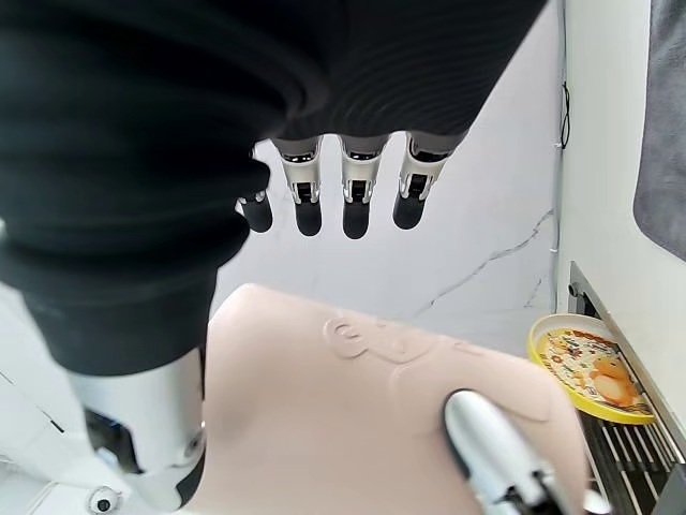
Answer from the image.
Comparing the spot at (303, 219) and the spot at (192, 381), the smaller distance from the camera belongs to the spot at (192, 381).
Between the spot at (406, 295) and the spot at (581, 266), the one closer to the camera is the spot at (581, 266).
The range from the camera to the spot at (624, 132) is 42.5 cm.
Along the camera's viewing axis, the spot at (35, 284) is 5.1 cm out.
